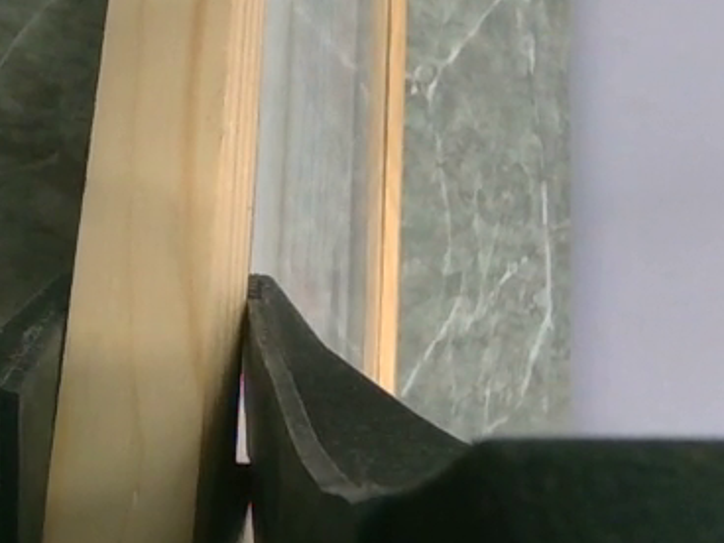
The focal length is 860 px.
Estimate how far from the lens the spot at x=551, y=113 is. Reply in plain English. Close to 652 millimeters.
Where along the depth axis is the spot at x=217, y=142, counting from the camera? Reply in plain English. The depth is 120 millimeters.
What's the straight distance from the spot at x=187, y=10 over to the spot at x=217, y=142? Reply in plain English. Close to 23 millimeters.
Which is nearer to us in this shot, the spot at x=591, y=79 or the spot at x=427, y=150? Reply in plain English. The spot at x=427, y=150 is closer.
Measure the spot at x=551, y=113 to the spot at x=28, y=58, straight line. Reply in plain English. roughly 437 millimeters
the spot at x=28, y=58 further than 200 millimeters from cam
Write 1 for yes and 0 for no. 1
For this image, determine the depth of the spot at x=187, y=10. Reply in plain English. The camera is 126 millimeters from the spot at x=187, y=10.
